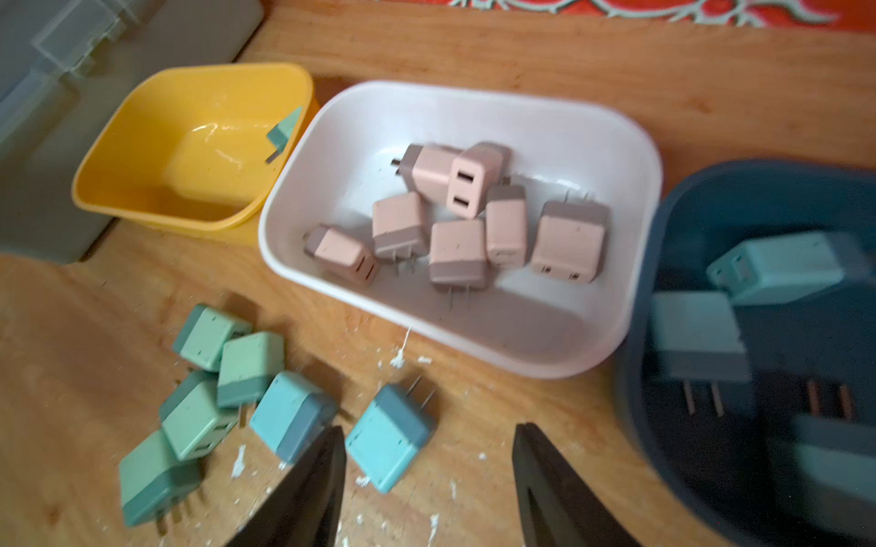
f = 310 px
axial distance tip to the light blue plug @ <393, 430>: 6.6 cm
approach-axis distance from the jaw tips to the white bin @ <545, 327>: 11.2 cm
the light blue plug @ <393, 430> side-to-side offset from the fingertips: Left: 2.2 cm
the white bin @ <545, 327> L-R distance from jaws: Right: 8.1 cm
